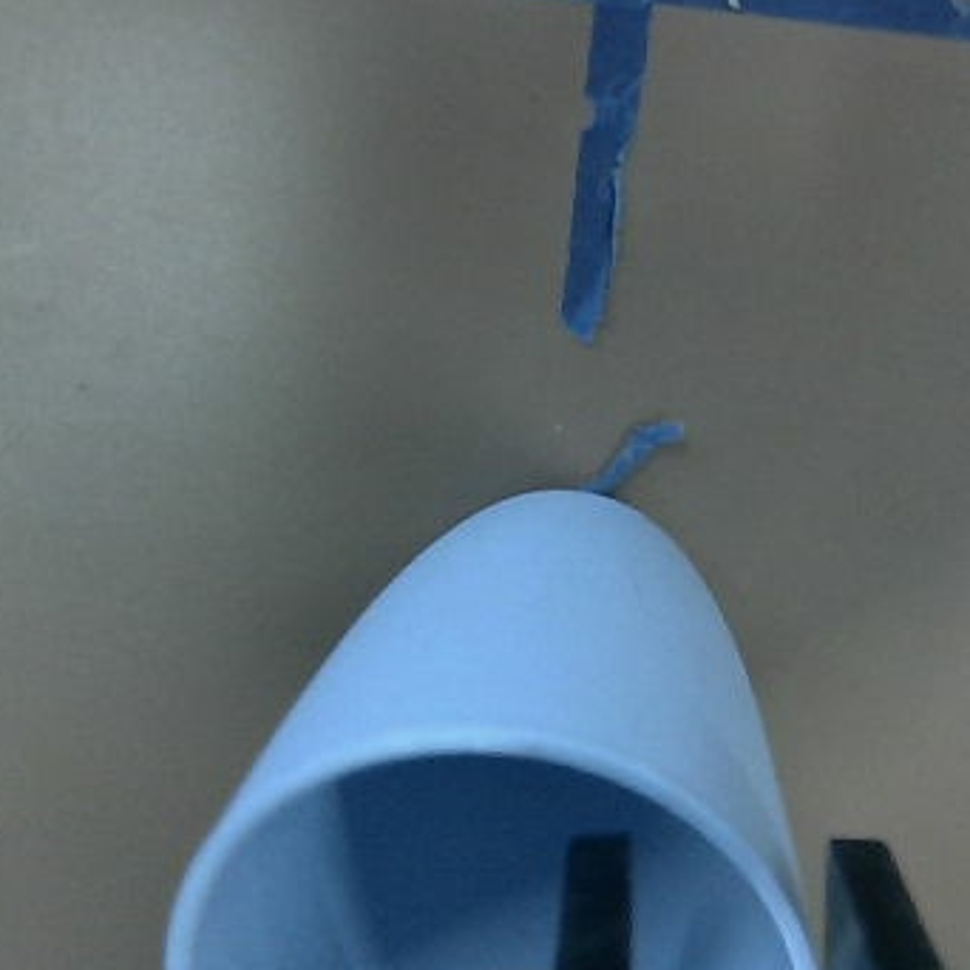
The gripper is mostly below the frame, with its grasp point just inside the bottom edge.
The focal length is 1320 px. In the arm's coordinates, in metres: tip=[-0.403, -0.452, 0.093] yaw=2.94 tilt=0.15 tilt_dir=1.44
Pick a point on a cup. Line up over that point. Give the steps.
Cup: pixel (543, 690)
Spot straight below the gripper: (682, 613)
Gap right in the image: about -0.021 m
Gap up in the image: about 0.031 m, ignoring height (the point only appears below the landing spot because of the viewpoint)
Image right, in the arm's axes = (cos(yaw), sin(yaw)) = (cos(2.94), sin(2.94)) = (-0.980, 0.200)
Image up, in the arm's axes = (-sin(yaw), cos(yaw)) = (-0.200, -0.980)
Move = gap right * image right + gap up * image up = -0.021 * (-0.980, 0.200) + 0.031 * (-0.200, -0.980) = (0.014, -0.035) m
New position = tip + move = (-0.403, -0.452) + (0.014, -0.035) = (-0.389, -0.487) m
Length of the move = sqrt(0.014^2 + (-0.035)^2) = 0.038 m
Lined up already (within 0.02 m)? 0.038 >= 0.02, so no
